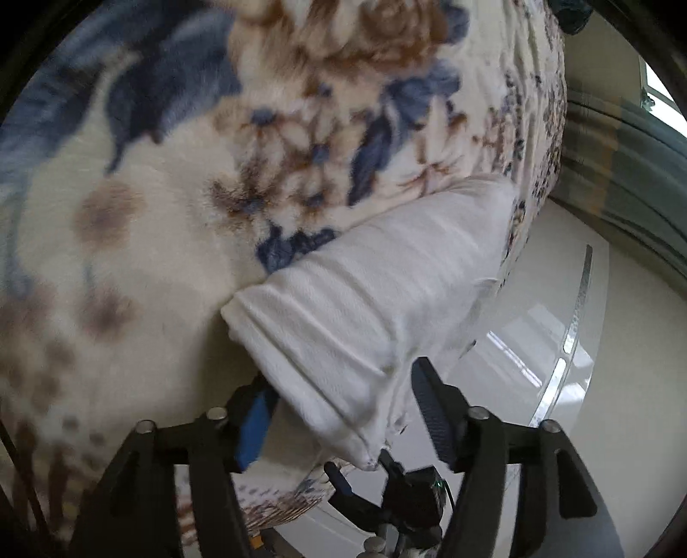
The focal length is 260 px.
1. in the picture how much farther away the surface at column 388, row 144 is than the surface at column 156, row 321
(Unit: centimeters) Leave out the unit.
4.8
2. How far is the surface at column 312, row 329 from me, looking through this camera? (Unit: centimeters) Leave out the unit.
10.5
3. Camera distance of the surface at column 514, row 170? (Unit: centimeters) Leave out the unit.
36.8
